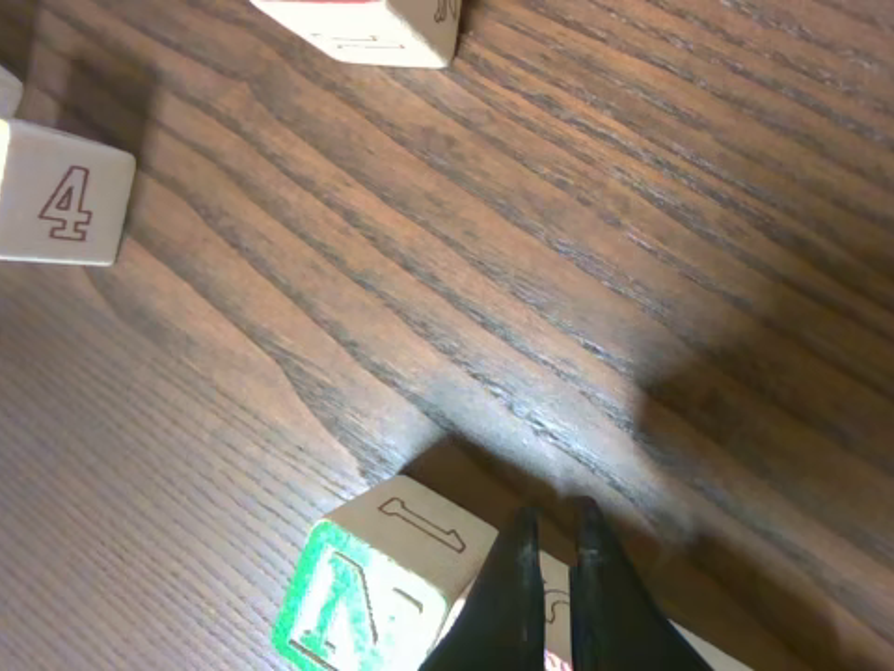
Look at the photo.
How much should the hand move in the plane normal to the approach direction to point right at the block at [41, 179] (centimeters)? Just 11.3 cm to the left and 4.6 cm up.
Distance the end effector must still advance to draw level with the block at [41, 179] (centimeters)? 6.5 cm.
